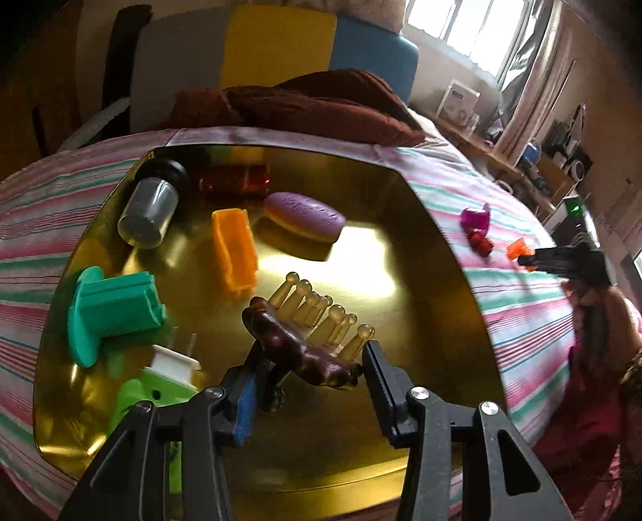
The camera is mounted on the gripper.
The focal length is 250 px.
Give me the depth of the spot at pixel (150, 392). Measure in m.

0.086

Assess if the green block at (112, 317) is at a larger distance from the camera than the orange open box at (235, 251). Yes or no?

No.

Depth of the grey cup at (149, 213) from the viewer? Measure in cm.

14.4

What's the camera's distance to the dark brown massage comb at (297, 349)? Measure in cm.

9.4

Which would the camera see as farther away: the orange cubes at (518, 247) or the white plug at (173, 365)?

orange cubes

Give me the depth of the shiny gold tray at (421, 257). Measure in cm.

21.1

